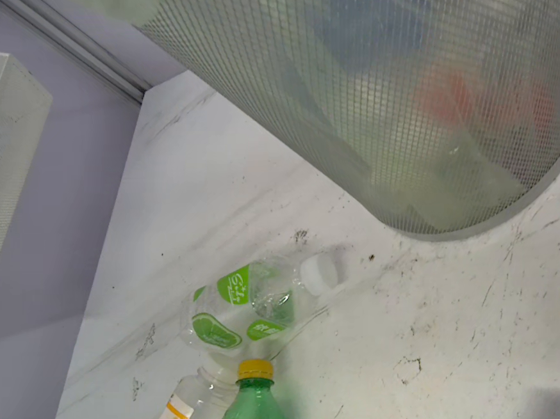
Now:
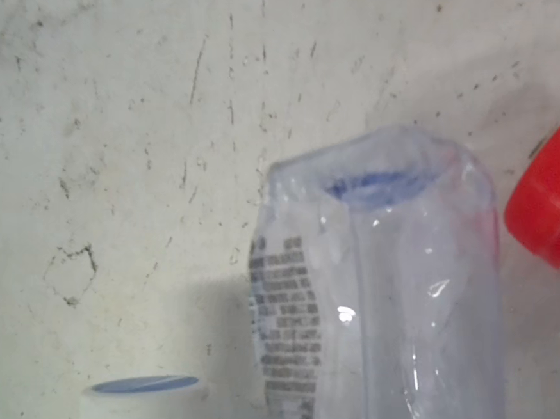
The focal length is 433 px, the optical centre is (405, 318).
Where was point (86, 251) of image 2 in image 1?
[417, 360]
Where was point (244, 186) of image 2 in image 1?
[502, 346]
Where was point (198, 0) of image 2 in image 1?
[493, 264]
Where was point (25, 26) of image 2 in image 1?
[408, 259]
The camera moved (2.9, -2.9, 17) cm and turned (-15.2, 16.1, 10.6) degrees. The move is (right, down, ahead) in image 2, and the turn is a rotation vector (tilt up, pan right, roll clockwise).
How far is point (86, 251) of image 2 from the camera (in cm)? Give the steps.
Same point in image 1: (417, 360)
Lens distortion: small
Corrected for the turn = (417, 360) rotated by (15.2, -16.1, -10.6) degrees = (289, 252)
Shift in x = 289 - 86 = 203 px
Pixels from centre = 289 - 405 = -116 px
Depth = (focal length × move right - pixels from centre × move ahead) / shift = (433 × 2.9 - (-116) × 17) / 203 = (1255.7 - (-1972)) / 203 = 3227.7 / 203 = 15.9 cm
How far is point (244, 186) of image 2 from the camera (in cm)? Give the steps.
Same point in image 1: (502, 346)
Lens distortion: small, but non-square pixels can throw off triangulation
Estimated depth ≈ 14.2 cm
